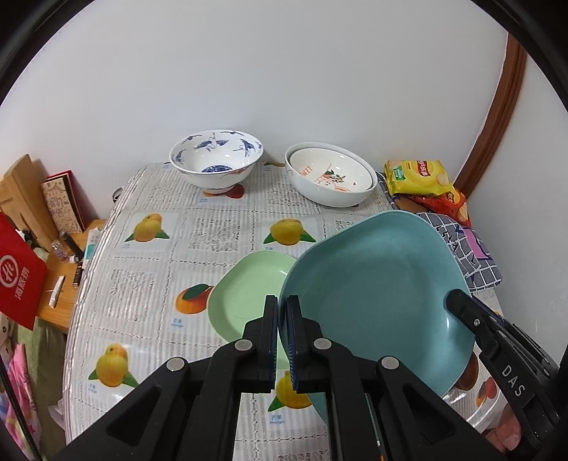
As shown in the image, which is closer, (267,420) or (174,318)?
(267,420)

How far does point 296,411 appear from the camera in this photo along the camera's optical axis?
204 millimetres

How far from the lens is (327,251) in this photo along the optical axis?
142 mm

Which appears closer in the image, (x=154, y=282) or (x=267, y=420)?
(x=267, y=420)

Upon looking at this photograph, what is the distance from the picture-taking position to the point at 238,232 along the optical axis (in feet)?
1.172

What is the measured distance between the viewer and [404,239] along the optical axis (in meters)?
0.152

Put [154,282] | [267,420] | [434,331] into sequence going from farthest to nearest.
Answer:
[154,282]
[267,420]
[434,331]

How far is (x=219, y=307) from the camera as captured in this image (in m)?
0.255

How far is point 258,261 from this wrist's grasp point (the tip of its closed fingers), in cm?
17.3

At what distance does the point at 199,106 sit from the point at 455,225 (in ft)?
2.115

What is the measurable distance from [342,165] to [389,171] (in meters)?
0.127

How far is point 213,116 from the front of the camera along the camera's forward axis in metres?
0.406

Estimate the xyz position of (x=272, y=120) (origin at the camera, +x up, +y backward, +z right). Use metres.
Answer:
(0.283, -0.431, -0.017)

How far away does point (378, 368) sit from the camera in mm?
65

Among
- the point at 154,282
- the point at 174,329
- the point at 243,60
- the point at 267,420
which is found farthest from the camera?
the point at 243,60

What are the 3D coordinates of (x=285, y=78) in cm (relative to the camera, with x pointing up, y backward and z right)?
(34.9, -35.3, 1.1)

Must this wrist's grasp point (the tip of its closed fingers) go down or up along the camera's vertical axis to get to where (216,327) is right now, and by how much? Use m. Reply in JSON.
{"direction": "down", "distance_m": 0.056}

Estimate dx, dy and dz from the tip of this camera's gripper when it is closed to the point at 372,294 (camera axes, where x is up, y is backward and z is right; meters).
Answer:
(0.000, -0.017, 0.068)

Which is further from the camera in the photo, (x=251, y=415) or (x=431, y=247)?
(x=251, y=415)

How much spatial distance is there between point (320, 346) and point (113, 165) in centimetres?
65.2

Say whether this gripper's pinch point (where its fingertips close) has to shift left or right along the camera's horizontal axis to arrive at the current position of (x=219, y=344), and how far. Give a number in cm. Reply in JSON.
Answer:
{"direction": "left", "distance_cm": 7.5}

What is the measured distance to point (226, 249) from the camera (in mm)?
332

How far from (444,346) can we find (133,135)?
664 millimetres

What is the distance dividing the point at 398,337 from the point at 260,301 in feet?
0.599

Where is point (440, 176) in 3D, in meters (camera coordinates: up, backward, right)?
(0.173, -0.410, 0.391)

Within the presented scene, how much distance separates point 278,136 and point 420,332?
47.2 centimetres

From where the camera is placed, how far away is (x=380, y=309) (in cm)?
14.5
